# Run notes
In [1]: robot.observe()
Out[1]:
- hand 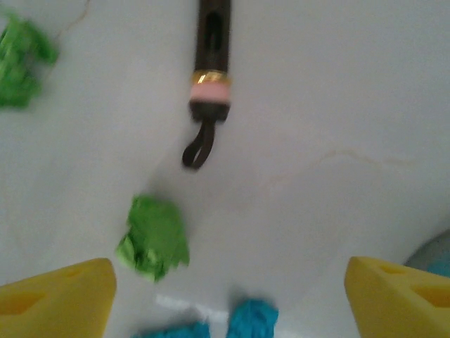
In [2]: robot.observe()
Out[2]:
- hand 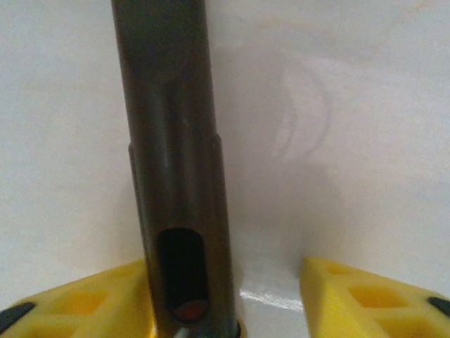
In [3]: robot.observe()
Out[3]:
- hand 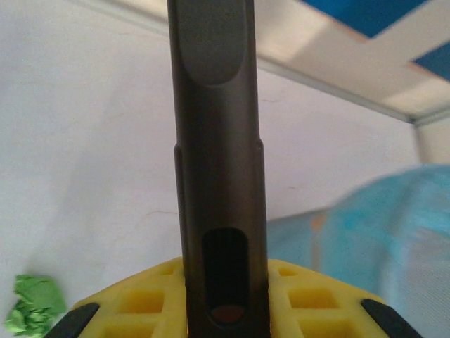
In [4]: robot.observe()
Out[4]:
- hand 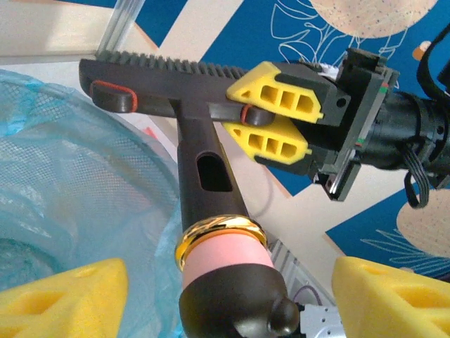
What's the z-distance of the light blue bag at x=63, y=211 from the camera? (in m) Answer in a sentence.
The depth is 0.33 m.

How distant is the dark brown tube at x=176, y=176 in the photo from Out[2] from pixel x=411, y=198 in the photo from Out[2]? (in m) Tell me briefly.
Around 0.07 m, point to point.

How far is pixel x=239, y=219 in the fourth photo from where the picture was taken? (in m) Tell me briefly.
Roughly 0.09 m from the viewpoint.

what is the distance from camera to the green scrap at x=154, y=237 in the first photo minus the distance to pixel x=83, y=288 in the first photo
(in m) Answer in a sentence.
I'd say 0.10 m.

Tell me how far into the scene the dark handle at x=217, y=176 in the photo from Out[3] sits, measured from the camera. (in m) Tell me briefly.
0.06 m from the camera.

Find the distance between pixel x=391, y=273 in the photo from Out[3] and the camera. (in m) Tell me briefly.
0.15 m.

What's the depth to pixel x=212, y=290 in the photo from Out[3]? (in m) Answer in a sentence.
Pixel x=212, y=290 in the photo from Out[3] sits about 0.07 m away.

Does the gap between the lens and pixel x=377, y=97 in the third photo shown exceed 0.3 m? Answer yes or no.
Yes

